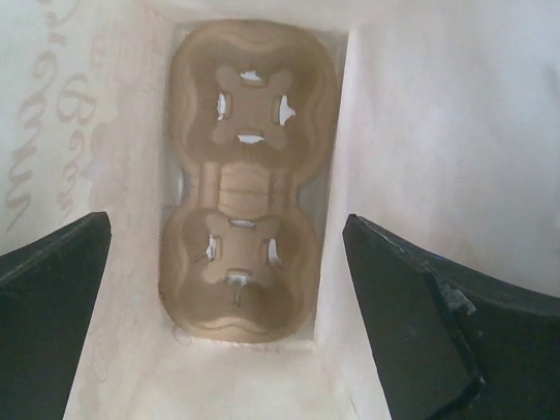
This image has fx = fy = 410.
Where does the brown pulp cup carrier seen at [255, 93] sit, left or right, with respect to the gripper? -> right
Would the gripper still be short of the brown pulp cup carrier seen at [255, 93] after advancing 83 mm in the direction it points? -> yep
